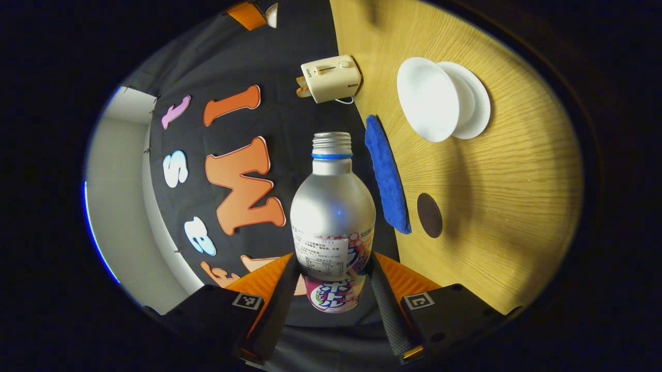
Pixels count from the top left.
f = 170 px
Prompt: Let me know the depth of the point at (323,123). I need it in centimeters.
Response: 57 cm, roughly.

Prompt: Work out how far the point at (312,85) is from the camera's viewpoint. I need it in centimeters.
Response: Its depth is about 37 cm.

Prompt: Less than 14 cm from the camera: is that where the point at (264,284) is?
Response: yep

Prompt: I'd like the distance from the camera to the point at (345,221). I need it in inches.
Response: Looks like 4 in.

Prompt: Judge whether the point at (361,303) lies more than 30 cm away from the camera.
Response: yep

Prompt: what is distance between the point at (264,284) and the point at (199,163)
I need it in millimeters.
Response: Somewhere around 780 mm.

